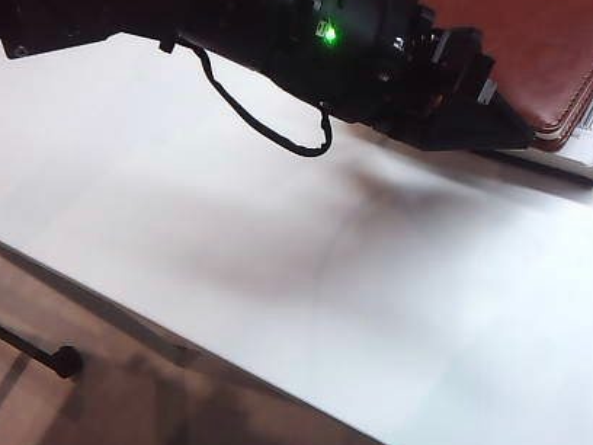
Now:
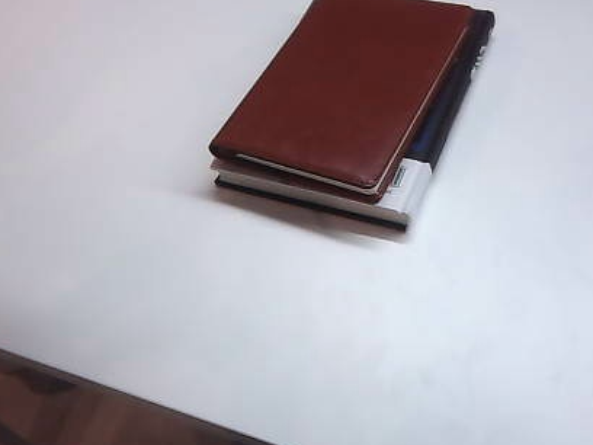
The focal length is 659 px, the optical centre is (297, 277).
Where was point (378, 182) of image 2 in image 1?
[563, 124]
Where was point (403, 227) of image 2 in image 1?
[591, 182]
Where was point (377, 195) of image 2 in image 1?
[559, 140]
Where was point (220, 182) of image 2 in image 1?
hidden
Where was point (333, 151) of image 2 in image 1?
[504, 80]
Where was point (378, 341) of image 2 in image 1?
[544, 334]
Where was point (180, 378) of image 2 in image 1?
[300, 354]
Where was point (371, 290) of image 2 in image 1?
[539, 264]
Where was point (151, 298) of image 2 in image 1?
[272, 254]
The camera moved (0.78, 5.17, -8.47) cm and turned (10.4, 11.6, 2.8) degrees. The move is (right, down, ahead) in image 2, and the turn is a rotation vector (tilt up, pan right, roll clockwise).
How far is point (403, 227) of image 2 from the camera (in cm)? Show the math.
Same point in image 1: (591, 182)
Lens distortion: small
With the camera's turn undone = (591, 182) rotated by (-10.4, -11.6, -2.8) degrees = (438, 295)
Shift in y = 295 - 227 = 68 px
Pixels from centre = 295 - 277 = 18 px
Depth = (focal length × move down - pixels from centre × move ahead) / shift = (659 × 5.17 - 18 × (-8.47)) / 68 = (3407.03 - (-152.46)) / 68 = 3559.49 / 68 = 52.3 cm
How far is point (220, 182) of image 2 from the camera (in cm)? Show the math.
Same point in image 1: hidden, so can't triangulate
Depth by eye ≈ 57.7 cm
